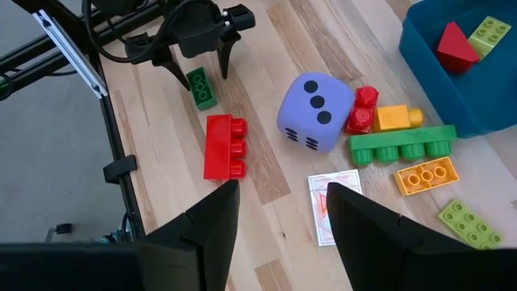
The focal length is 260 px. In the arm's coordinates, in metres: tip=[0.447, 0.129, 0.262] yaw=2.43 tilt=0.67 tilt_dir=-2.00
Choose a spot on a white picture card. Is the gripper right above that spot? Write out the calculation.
White picture card: pixel (320, 208)
Where the gripper would land: (307, 212)
Error right in the image ≈ 0.017 m
Error up in the image ≈ 0.004 m
Image right, in the arm's axes = (cos(yaw), sin(yaw)) = (cos(2.43), sin(2.43)) = (-0.757, 0.653)
Image up, in the arm's axes = (-sin(yaw), cos(yaw)) = (-0.653, -0.757)
Move = error right × image right + error up × image up = 0.017 × (-0.757, 0.653) + 0.004 × (-0.653, -0.757) = (-0.015, 0.008) m
Target = tip + move = (0.447, 0.129) + (-0.015, 0.008) = (0.432, 0.137) m
Distance to move = √((-0.015)² + 0.008²) = 0.017 m
Lined up (within 0.02 m)? 0.017 < 0.02, so yes
